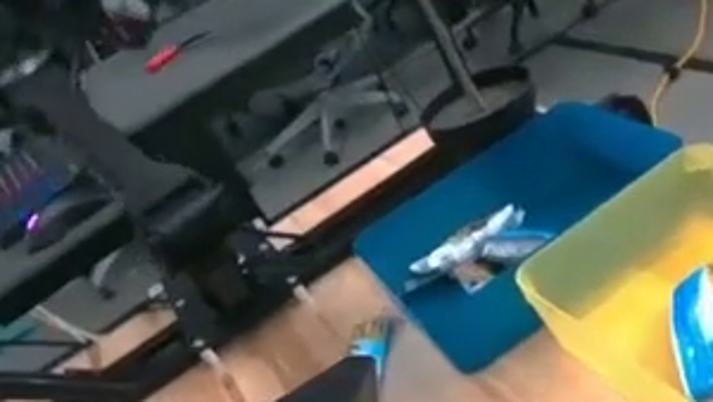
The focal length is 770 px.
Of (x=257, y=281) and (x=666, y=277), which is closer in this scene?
(x=666, y=277)

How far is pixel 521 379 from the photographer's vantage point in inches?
21.14

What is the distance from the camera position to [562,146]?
0.729 m

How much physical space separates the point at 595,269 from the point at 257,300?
36.8cm

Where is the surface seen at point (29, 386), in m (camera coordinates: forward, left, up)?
(0.738, 0.287, -0.167)

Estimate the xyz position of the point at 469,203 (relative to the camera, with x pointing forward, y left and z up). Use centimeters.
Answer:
(71.5, -10.7, -0.2)

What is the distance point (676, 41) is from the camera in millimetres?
2763

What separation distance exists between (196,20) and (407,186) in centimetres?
89.4

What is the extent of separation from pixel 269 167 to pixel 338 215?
9.254ft

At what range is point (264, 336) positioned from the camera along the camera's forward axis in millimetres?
765

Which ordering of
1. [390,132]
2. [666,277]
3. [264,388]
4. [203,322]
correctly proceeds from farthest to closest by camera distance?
[390,132], [203,322], [264,388], [666,277]

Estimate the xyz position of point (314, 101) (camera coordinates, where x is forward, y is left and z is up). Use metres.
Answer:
(3.687, 0.173, 0.457)

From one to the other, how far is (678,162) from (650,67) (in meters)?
2.315

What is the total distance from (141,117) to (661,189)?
792 mm

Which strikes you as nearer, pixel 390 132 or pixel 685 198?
pixel 685 198

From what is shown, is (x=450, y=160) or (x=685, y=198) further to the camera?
(x=450, y=160)

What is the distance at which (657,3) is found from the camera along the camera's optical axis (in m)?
3.128

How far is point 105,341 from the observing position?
0.921m

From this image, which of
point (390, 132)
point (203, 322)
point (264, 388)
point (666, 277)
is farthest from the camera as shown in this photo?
point (390, 132)

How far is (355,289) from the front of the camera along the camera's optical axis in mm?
755

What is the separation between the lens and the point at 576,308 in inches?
21.97

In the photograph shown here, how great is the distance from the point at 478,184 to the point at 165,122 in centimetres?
56.8

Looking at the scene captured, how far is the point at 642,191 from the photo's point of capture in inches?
21.82
